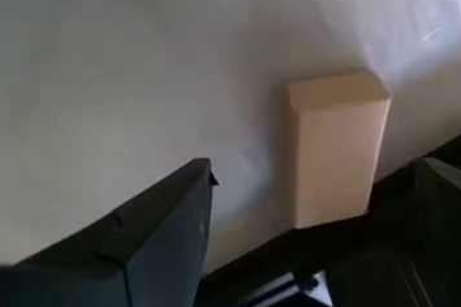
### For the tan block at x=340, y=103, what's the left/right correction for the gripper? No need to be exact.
For the tan block at x=340, y=103: 11 mm right.

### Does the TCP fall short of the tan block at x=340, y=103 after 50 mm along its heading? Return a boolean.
False

